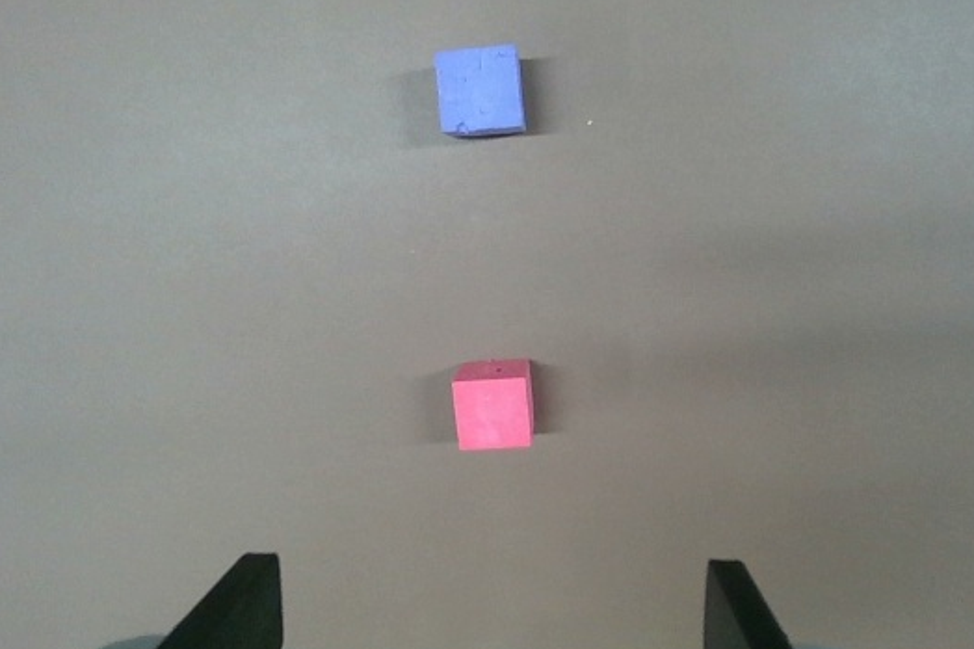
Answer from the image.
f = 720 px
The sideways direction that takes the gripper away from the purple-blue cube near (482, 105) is right.
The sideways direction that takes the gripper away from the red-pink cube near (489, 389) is right.
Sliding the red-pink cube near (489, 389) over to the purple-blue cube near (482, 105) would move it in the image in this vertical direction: up.
